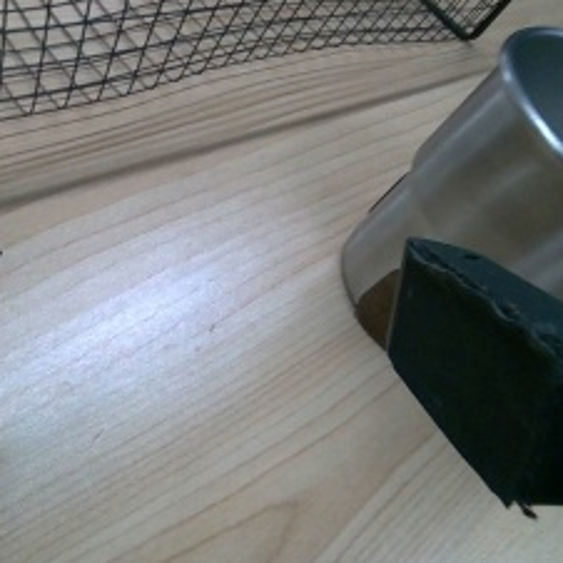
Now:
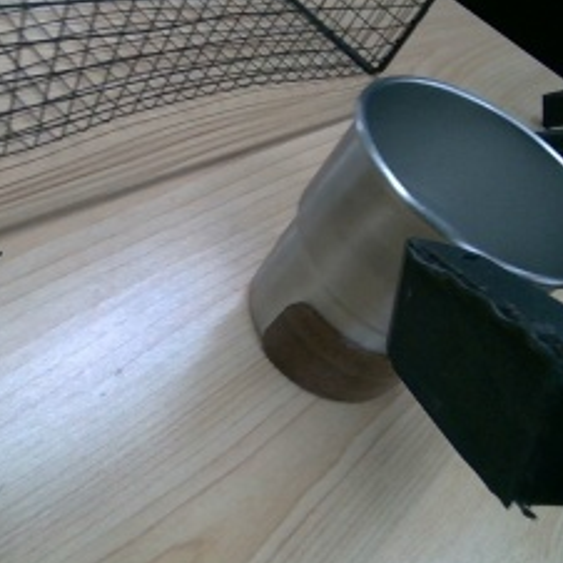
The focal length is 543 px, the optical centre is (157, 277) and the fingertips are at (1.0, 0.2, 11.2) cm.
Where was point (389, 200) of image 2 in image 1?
[539, 155]
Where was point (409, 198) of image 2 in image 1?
out of view
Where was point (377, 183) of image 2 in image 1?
[526, 136]
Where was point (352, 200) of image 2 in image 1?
[489, 156]
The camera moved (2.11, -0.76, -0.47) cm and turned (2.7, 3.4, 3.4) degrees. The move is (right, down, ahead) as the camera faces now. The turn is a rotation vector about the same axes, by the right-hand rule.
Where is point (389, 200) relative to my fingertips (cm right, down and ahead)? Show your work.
Match in image 1: (539, 155)
Lens distortion: small
With the camera's turn undone = (539, 155) rotated by (-2.7, -3.4, -3.4) degrees = (483, 165)
Disparity in x = 483 - 389 = 94 px
Pixels from centre = 483 - 157 = 326 px
Depth = (focal length × move right - pixels from centre × move ahead) / disparity = (543 × 2.11 - 326 × (-0.47)) / 94 = (1145.73 - (-153.22)) / 94 = 1298.95 / 94 = 13.8 cm
Right of the camera = (x - centre x) × depth / focal length = (389 - 157) × 13.8 / 543 = 5.9 cm
Down from the camera = (y - centre y) × depth / focal length = (200 - 277) × 13.8 / 543 = -2.0 cm
From the fingertips = (right, down, depth) - fingertips = (5.9, -2.0, 13.8) - (1.0, 0.2, 11.2) = (4.9, -2.2, 2.6) cm
Between the fingers? no
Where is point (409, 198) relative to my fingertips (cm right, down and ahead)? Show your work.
Match in image 1: out of view, so can't triangulate
Estimated depth ≈ 12.9 cm
Right of the camera = (x - centre x) × depth / focal length = (409 - 157) × 12.9 / 543 = 6.0 cm
Down from the camera = (y - centre y) × depth / focal length = (198 - 277) × 12.9 / 543 = -1.9 cm
From the fingertips = (right, down, depth) - fingertips = (6.0, -1.9, 12.9) - (1.0, 0.2, 11.2) = (5.0, -2.1, 1.7) cm
Between the fingers? no
